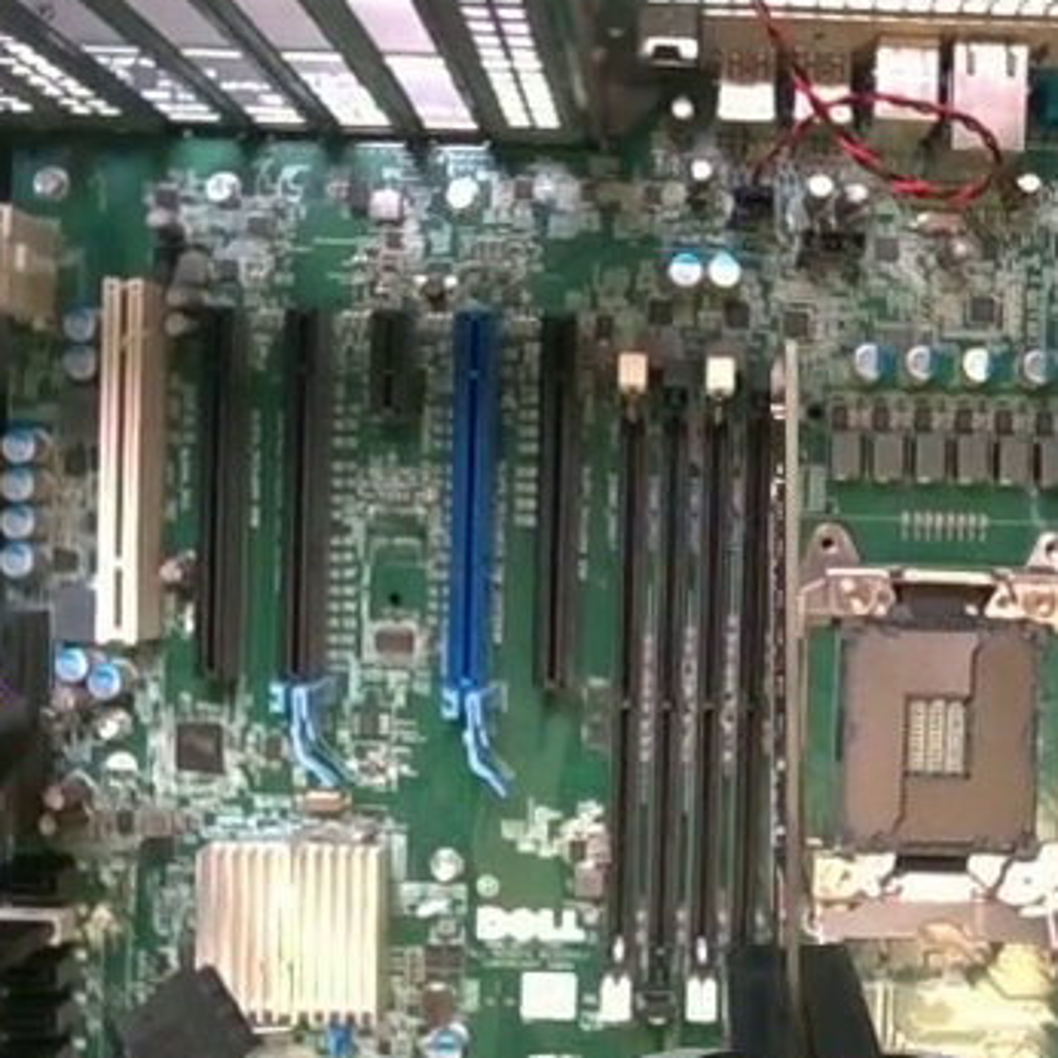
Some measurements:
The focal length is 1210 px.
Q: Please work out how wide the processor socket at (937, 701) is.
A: Approximately 4.8 centimetres.
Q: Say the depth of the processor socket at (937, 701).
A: I'd say 30.0 centimetres.
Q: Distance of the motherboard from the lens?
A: About 29.8 centimetres.
